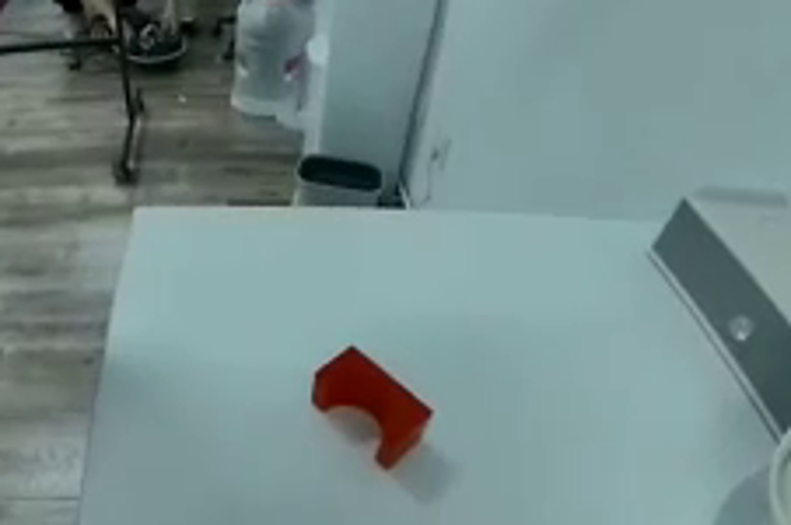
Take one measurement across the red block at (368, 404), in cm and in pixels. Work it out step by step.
Physical size ≈ 6.6 cm
Edge pixels: (326, 364), (415, 448)
Apparent size = √((415 - 326)² + (448 - 364)²) = 122 px
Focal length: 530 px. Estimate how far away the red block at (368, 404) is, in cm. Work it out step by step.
Depth = focal length · physical size / apparent size = 530 · 6.6 / 122 = 28.7 cm
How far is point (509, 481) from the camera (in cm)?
28.5
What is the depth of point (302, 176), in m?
1.478
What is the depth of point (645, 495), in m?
0.287
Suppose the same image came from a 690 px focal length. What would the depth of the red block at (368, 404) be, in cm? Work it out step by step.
Depth = focal length · physical size / apparent size = 690 · 6.6 / 122 = 37.3 cm
